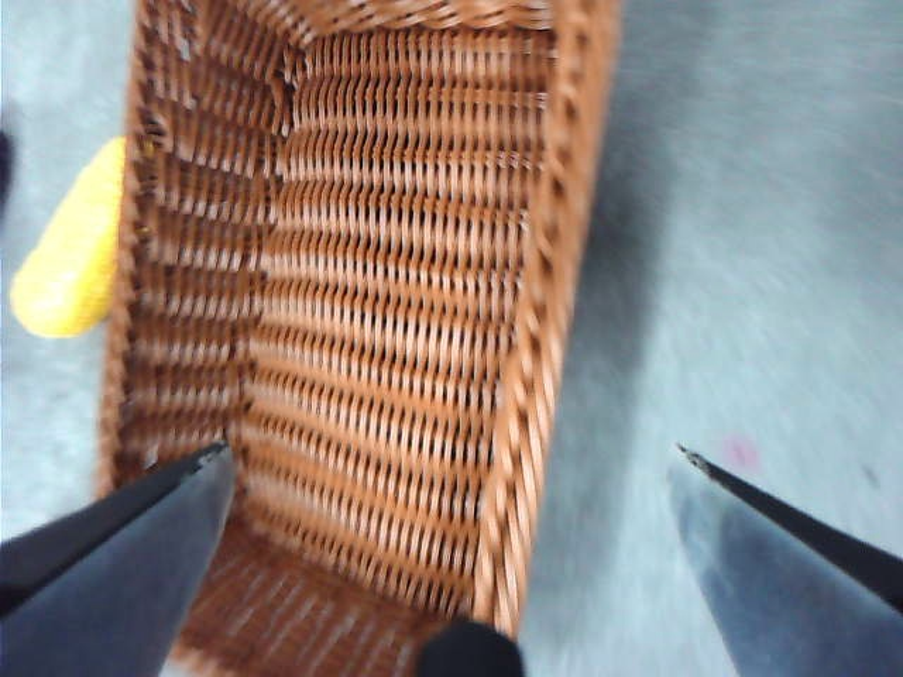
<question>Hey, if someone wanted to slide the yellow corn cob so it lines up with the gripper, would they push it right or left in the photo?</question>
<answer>right</answer>
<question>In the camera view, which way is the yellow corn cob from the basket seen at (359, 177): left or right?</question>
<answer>left</answer>
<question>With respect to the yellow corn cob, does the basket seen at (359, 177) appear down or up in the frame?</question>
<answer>up</answer>
